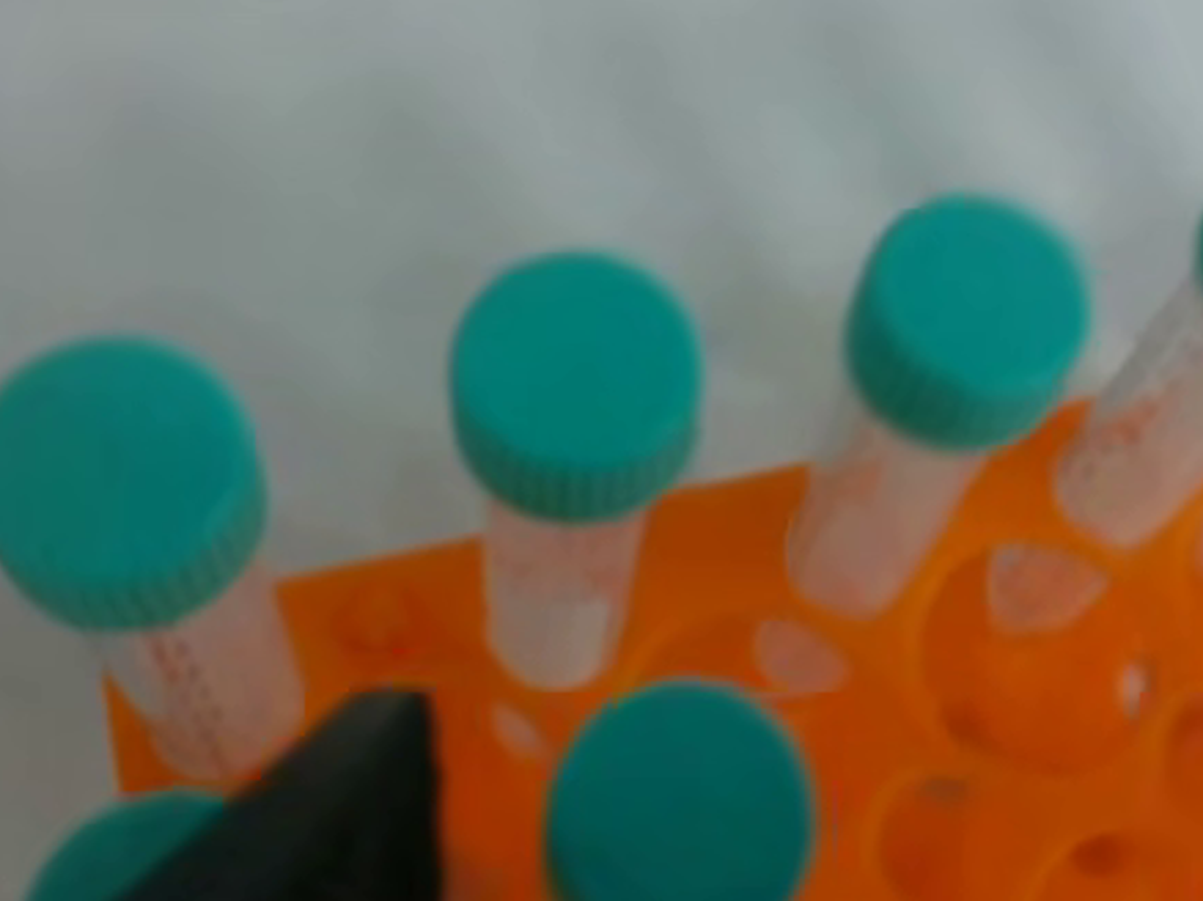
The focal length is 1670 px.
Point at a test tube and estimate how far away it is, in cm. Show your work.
Location: (113, 473)
Edge pixels: (72, 624), (260, 464)
Apparent size = √((260 - 72)² + (624 - 464)²) = 247 px
Actual size ≈ 1.8 cm
Distance from the camera = focal length × actual size / apparent size = 1670 × 1.8 / 247 = 12.2 cm
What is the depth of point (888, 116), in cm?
29.5
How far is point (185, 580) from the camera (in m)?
0.123
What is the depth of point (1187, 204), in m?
0.293
